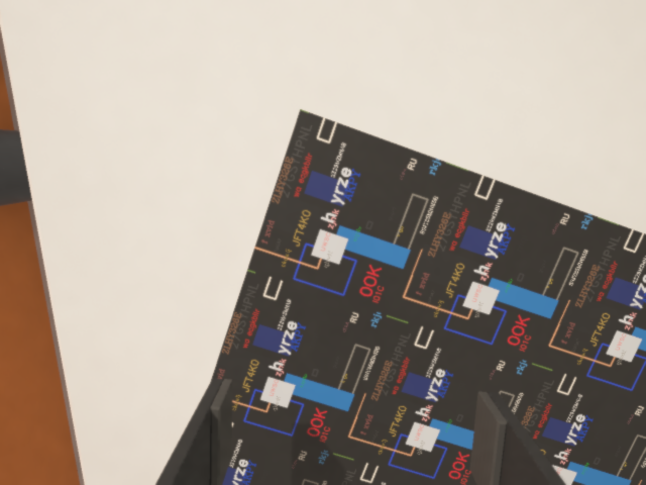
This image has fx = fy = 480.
- farther from lens, the spot at (491, 258) or the spot at (27, 449): The spot at (27, 449).
- depth of the book at (429, 323): 16 cm.
- the spot at (374, 26) camera range: 15 cm.
